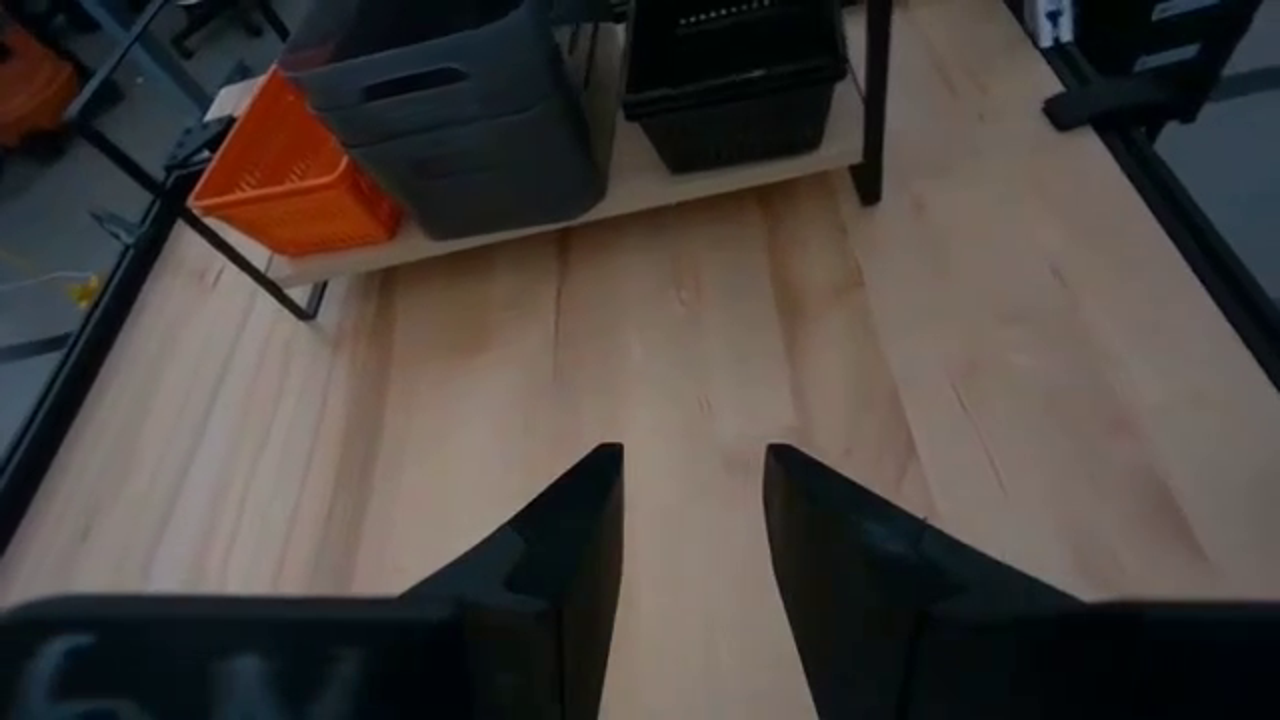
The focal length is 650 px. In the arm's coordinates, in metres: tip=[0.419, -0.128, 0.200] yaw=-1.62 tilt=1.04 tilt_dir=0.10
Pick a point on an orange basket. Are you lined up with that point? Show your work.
Orange basket: at (283, 189)
Where the gripper would land if it went straight down: (794, 714)
Error right in the image ≈ -0.247 m
Error up in the image ≈ 0.261 m
Image right, in the arm's axes = (cos(yaw), sin(yaw)) = (cos(-1.62), sin(-1.62)) = (-0.049, -0.999)
Image up, in the arm's axes = (-sin(yaw), cos(yaw)) = (0.999, -0.049)
Move = error right × image right + error up × image up = -0.247 × (-0.049, -0.999) + 0.261 × (0.999, -0.049) = (0.273, 0.234) m
New position = tip + move = (0.419, -0.128) + (0.273, 0.234) = (0.692, 0.106) m
Length of the move = √(0.273² + 0.234²) = 0.360 m
Lined up (within 0.02 m)? 0.360 ≥ 0.02, so no
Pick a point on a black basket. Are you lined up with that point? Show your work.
Black basket: at (731, 87)
Where the gripper would land if it went straight down: (794, 714)
Error right in the image ≈ 0.014 m (as if seen from straight overhead; perspective puts the point's pixel left of the landing spot)
Error up in the image ≈ 0.255 m
Image right, in the arm's axes = (cos(yaw), sin(yaw)) = (cos(-1.62), sin(-1.62)) = (-0.049, -0.999)
Image up, in the arm's axes = (-sin(yaw), cos(yaw)) = (0.999, -0.049)
Move = error right × image right + error up × image up = 0.014 × (-0.049, -0.999) + 0.255 × (0.999, -0.049) = (0.254, -0.026) m
New position = tip + move = (0.419, -0.128) + (0.254, -0.026) = (0.673, -0.154) m
Length of the move = √(0.254² + (-0.026)²) = 0.255 m
Lined up (within 0.02 m)? 0.255 ≥ 0.02, so no
